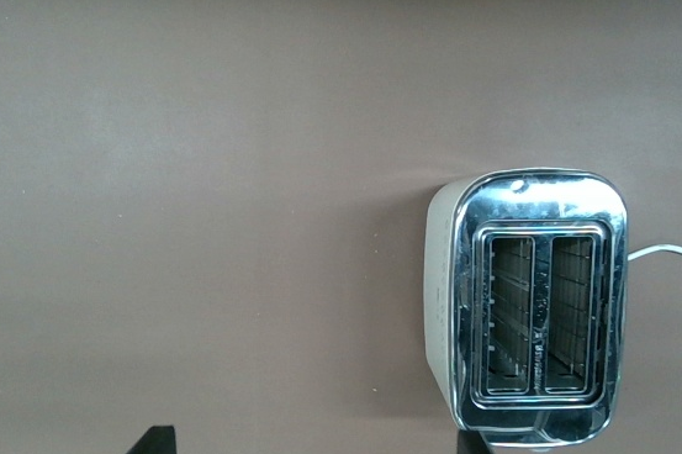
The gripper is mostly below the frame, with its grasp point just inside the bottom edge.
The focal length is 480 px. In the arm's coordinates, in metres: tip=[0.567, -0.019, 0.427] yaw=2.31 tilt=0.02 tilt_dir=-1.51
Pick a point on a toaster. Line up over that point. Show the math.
Toaster: pixel (538, 301)
Where the gripper would land: (345, 278)
Error right in the picture ≈ 0.173 m
Error up in the picture ≈ -0.001 m
Picture right, in the arm's axes = (cos(yaw), sin(yaw)) = (cos(2.31), sin(2.31)) = (-0.674, 0.739)
Picture up, in the arm's axes = (-sin(yaw), cos(yaw)) = (-0.739, -0.674)
Move = error right × picture right + error up × picture up = 0.173 × (-0.674, 0.739) + (-0.001) × (-0.739, -0.674) = (-0.116, 0.129) m
Target = tip + move = (0.567, -0.019) + (-0.116, 0.129) = (0.451, 0.110) m
Length of the move = √((-0.116)² + 0.129²) = 0.173 m
Already lined up (within 0.02 m)? 0.173 ≥ 0.02, so no
